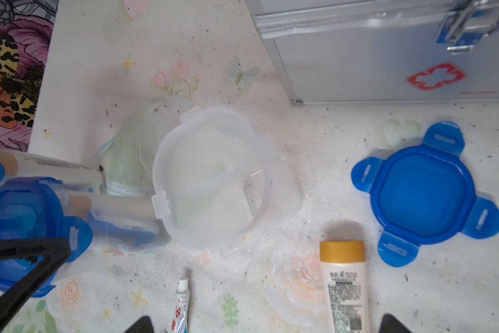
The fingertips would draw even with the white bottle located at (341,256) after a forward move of 115 millimeters.
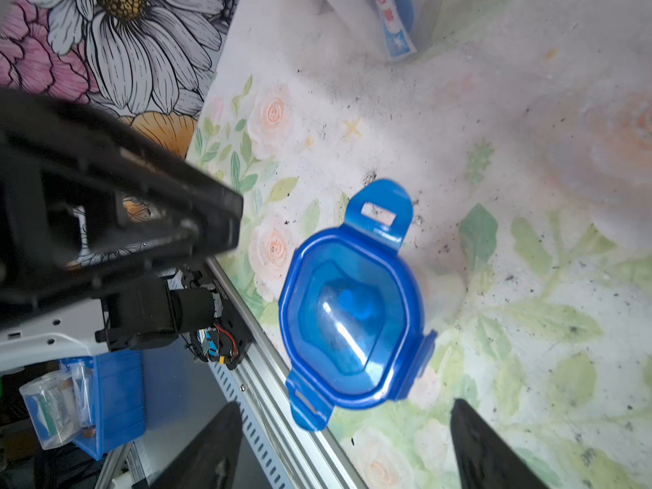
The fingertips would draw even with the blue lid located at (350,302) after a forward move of 57 millimeters.
